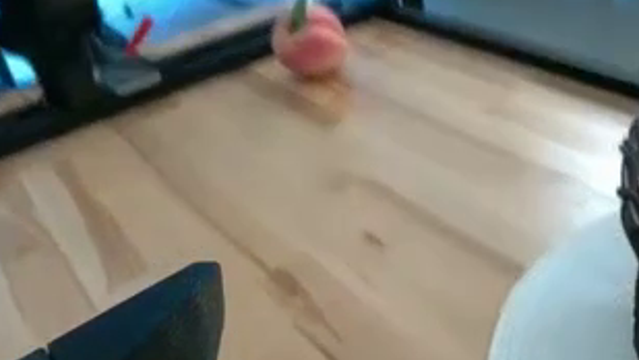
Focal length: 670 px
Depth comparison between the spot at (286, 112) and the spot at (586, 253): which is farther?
The spot at (286, 112).
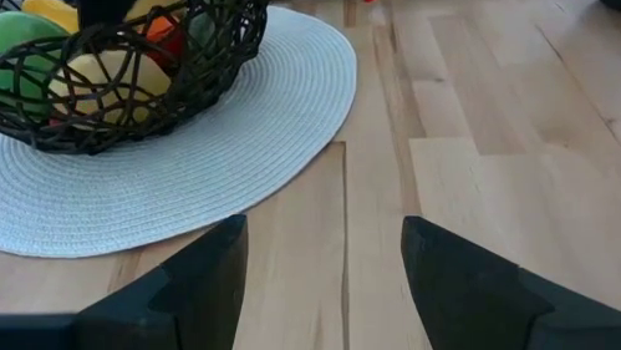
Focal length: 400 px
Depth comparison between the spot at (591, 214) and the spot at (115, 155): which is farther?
The spot at (115, 155).
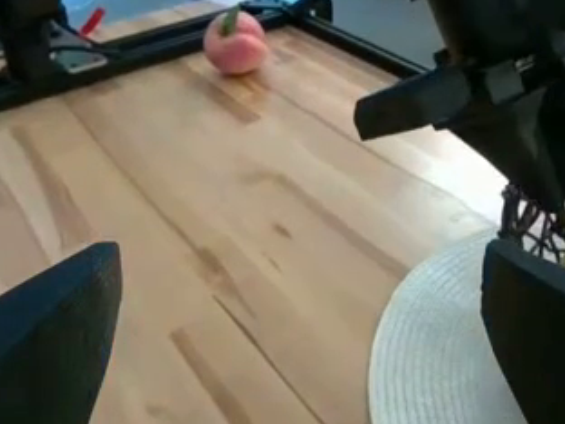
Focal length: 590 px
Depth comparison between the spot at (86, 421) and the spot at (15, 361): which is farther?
The spot at (86, 421).
